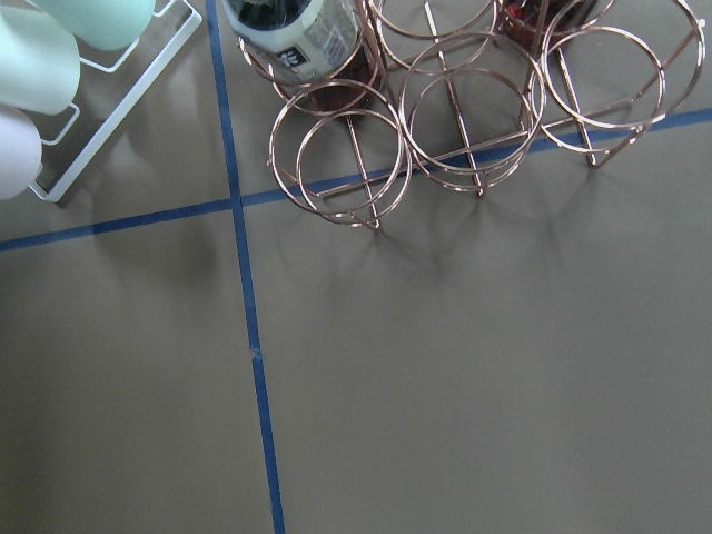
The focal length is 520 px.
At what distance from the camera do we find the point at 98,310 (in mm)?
485

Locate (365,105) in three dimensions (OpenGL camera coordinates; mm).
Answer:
(8, 139, -436)

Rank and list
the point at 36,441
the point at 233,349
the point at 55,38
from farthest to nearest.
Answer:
the point at 36,441 > the point at 233,349 > the point at 55,38

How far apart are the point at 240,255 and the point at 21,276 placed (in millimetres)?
229

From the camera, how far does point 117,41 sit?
38.5 cm

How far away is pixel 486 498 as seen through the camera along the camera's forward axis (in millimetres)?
411

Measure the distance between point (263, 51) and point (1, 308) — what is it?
40.0cm

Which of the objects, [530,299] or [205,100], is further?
[205,100]

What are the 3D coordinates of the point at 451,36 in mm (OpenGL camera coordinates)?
(77, 190, -420)

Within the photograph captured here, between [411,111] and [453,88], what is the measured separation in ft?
0.126

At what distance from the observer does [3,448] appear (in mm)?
501

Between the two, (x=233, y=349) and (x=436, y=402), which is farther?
(x=233, y=349)

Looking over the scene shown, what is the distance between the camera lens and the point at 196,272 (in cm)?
46.6

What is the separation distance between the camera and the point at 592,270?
0.400m

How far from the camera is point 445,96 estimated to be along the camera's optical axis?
0.427 m

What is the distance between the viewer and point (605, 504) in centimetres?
39.4

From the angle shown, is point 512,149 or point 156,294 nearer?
point 512,149

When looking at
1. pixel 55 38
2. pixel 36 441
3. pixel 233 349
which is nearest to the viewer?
pixel 55 38

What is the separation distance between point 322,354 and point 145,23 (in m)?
0.292

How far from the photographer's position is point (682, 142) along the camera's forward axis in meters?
0.390

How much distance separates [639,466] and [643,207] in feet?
0.645

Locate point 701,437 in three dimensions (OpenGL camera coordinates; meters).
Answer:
(0.256, -0.125, -0.382)

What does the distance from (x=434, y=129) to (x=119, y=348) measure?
1.131 feet
